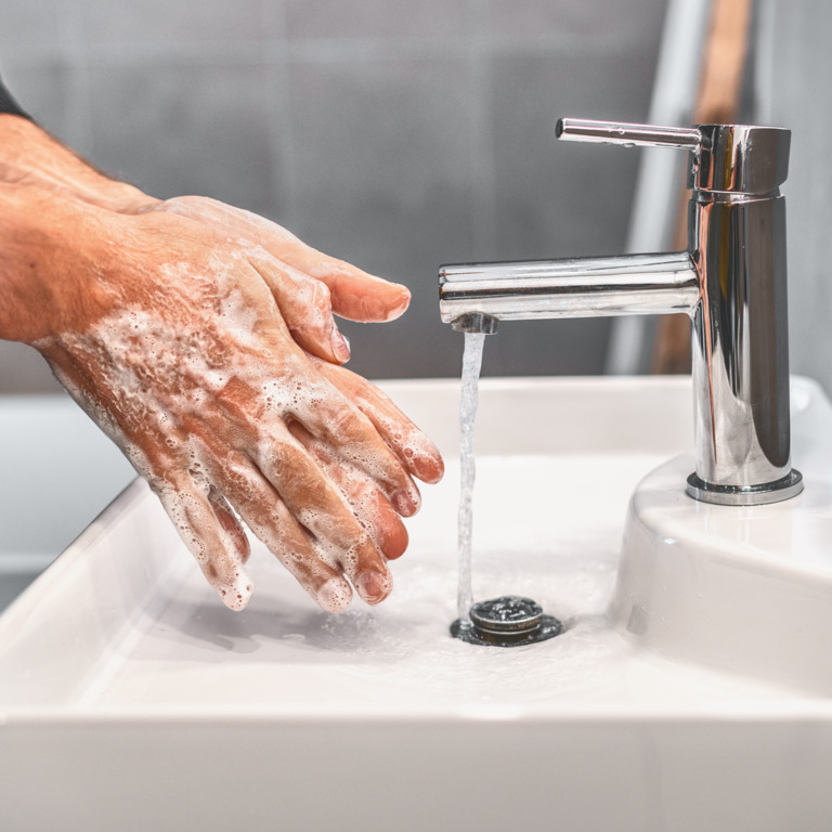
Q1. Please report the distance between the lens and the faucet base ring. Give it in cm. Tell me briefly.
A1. I'd estimate 72.9 cm.

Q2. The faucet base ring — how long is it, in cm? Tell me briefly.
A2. I'd put the faucet base ring at 5.6 cm.

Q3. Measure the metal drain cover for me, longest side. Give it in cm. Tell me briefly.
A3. Looks like 5.4 cm.

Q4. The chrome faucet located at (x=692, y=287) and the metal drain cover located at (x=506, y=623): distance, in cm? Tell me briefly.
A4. The distance is about 18.7 cm.

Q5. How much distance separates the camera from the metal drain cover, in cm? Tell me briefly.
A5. 74.5 cm from the camera.

